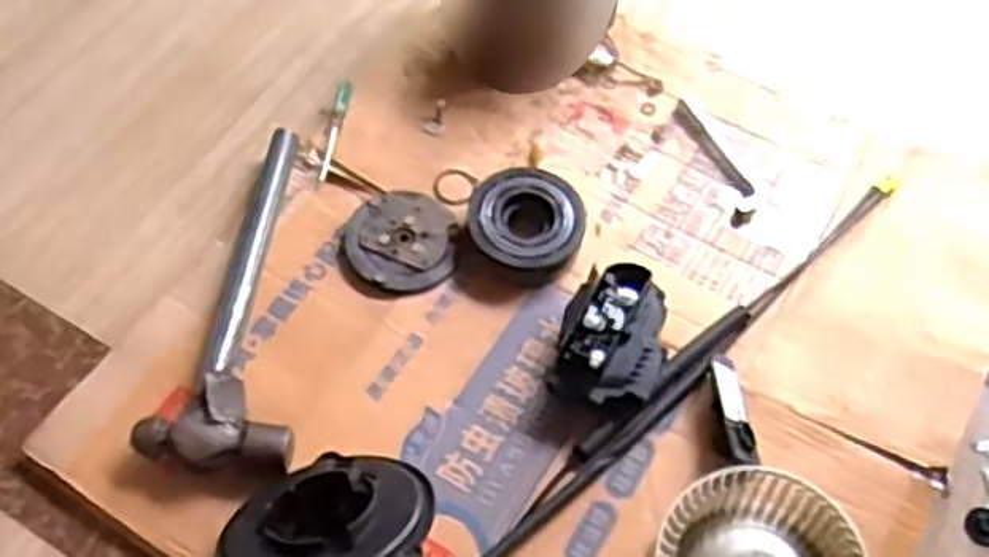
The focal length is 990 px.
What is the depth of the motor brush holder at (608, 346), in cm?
81.8
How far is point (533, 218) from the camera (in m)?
0.873
